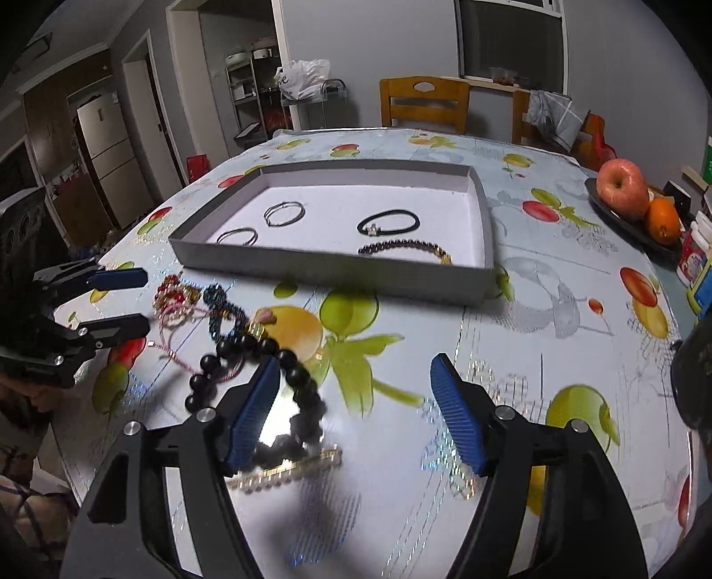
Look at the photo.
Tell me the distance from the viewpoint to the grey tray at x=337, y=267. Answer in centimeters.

18.8 cm

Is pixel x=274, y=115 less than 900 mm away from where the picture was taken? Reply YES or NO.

NO

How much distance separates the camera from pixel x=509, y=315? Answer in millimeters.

171 mm

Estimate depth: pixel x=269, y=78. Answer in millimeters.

1900 mm

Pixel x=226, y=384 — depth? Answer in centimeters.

15.5 cm

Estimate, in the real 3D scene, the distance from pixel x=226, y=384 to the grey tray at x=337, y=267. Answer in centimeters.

10.9 cm

